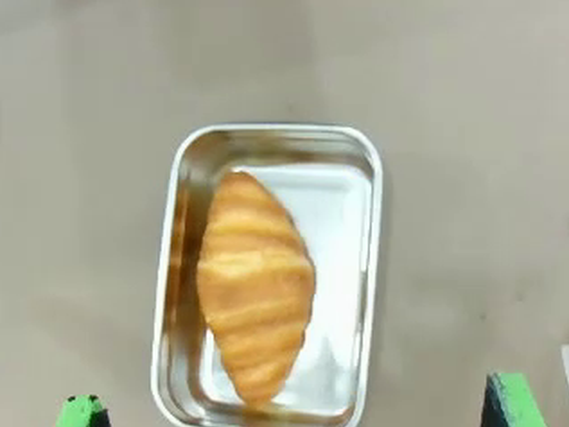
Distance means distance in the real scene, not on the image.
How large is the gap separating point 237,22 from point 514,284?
0.26 meters

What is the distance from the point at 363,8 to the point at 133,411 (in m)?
0.32

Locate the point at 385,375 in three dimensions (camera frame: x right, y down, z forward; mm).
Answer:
(63, 101, 398)

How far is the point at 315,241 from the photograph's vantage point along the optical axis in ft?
1.39

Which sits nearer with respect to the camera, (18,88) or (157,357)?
(157,357)

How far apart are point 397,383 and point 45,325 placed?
258 mm

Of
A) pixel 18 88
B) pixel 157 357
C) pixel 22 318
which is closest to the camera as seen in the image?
pixel 157 357

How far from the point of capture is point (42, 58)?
50.0 centimetres

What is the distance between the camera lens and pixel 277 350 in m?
0.39

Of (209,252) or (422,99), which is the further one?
(422,99)

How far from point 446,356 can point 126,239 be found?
23.2 centimetres

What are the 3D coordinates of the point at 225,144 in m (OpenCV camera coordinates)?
(-0.038, -0.044, 0.415)

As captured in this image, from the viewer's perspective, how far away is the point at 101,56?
0.48 metres

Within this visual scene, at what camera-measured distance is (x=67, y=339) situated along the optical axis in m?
0.45

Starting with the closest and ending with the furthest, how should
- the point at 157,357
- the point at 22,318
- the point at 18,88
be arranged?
the point at 157,357, the point at 22,318, the point at 18,88

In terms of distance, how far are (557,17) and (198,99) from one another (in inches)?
10.15

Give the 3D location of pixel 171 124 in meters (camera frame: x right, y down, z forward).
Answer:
(-0.081, -0.064, 0.461)

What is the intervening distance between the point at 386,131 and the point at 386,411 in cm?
18.0

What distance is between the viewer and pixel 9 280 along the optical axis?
1.553ft

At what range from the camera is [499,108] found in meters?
0.41

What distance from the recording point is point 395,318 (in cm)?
40.3

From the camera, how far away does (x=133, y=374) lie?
0.44m

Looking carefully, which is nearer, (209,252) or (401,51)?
(209,252)
